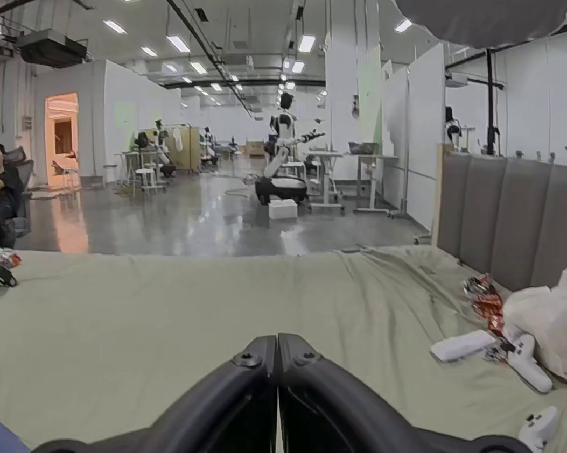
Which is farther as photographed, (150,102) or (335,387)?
(150,102)

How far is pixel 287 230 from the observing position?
3098 mm

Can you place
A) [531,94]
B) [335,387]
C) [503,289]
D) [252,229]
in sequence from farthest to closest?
[531,94], [252,229], [503,289], [335,387]

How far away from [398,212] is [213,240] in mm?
2126

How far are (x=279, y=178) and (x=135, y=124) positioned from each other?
443.4 cm

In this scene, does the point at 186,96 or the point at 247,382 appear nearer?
the point at 247,382

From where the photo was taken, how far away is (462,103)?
689.8cm

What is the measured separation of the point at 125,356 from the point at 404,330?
0.553 metres

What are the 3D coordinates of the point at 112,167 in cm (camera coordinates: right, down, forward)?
(-376.0, -125.6, 597.9)

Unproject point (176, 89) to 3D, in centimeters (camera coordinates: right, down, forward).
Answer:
(-270.0, -342.4, 688.2)

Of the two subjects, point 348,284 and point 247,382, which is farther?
point 348,284

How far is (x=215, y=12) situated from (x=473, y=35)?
7.169 meters

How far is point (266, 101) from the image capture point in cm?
668.8

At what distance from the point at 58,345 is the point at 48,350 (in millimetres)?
27

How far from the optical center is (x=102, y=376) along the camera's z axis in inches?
17.13

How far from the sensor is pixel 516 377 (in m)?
0.396

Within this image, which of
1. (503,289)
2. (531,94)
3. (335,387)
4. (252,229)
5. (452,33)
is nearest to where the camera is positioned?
(335,387)

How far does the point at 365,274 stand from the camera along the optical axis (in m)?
0.863

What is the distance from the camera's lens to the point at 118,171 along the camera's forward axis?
240.51 inches

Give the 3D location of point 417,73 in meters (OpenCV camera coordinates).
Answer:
(1.391, -1.561, 2.698)

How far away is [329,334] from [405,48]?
7.284 metres

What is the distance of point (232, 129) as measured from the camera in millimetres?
6827

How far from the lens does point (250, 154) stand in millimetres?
6684
